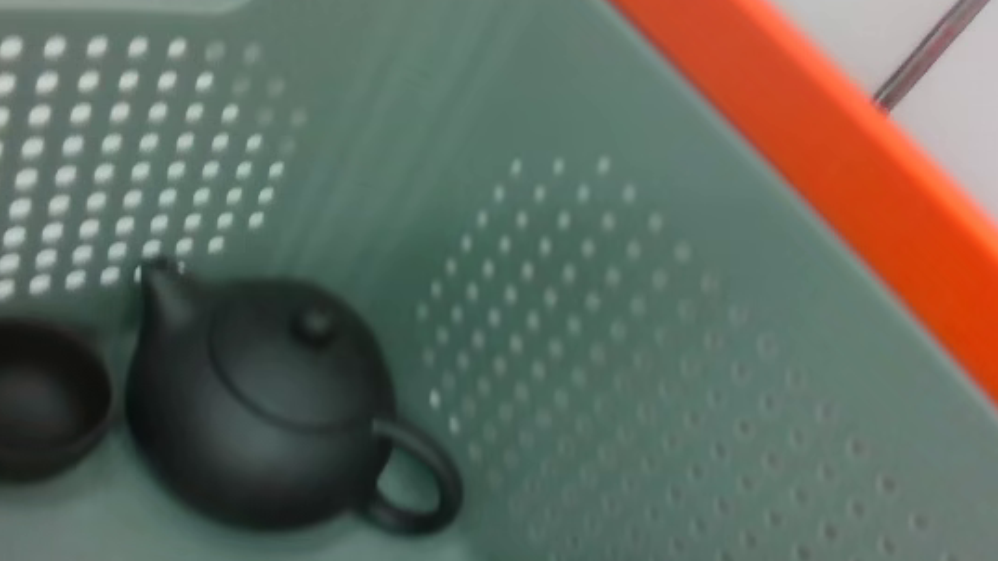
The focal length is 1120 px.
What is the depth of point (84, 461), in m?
0.325
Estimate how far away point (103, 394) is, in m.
0.324
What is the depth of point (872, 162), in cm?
24.2
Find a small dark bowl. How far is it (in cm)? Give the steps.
Position in the image: (21, 400)
Edges: (20, 320), (20, 480)
Span in pixels = 480 - 320 = 160 px
Physical span ≈ 4.5 cm
Depth = focal length × physical span / span in pixels = 1120 × 4.5 / 160 = 31.5 cm
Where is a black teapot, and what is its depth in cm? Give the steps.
Position in the image: (261, 394)
Edges: (283, 528), (314, 287)
Span in pixels = √((314 - 283)² + (528 - 287)²) = 243 px
Physical span ≈ 7.1 cm
Depth = focal length × physical span / span in pixels = 1120 × 7.1 / 243 = 32.7 cm
